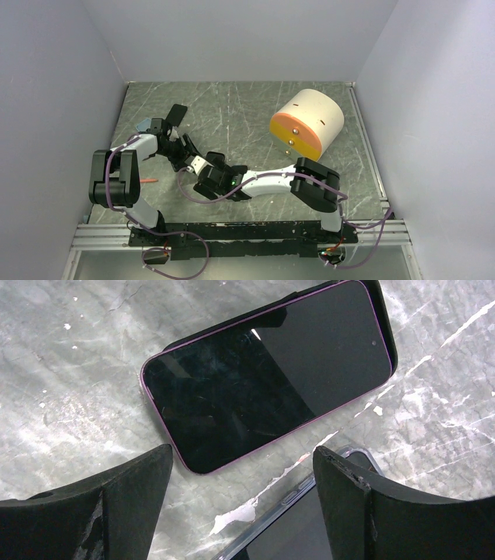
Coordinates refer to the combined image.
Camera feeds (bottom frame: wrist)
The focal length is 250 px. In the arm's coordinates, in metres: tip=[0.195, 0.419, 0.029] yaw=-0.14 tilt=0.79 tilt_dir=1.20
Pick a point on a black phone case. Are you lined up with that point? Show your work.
Black phone case: pixel (390, 332)
Where the gripper would land if it went straight down: (242, 450)
Offset right in the image ≈ 0.105 m
Offset up in the image ≈ 0.075 m
Image right, in the arm's axes = (cos(yaw), sin(yaw)) = (cos(-0.14), sin(-0.14)) = (0.990, -0.140)
Image up, in the arm's axes = (-sin(yaw), cos(yaw)) = (0.140, 0.990)
Move = offset right × image right + offset up × image up = 0.105 × (0.990, -0.140) + 0.075 × (0.140, 0.990) = (0.114, 0.060) m
Target = tip + move = (0.195, 0.419) + (0.114, 0.060) = (0.309, 0.479) m
Distance to move = √(0.114² + 0.060²) = 0.129 m
Lined up (within 0.02 m)? 0.129 ≥ 0.02, so no
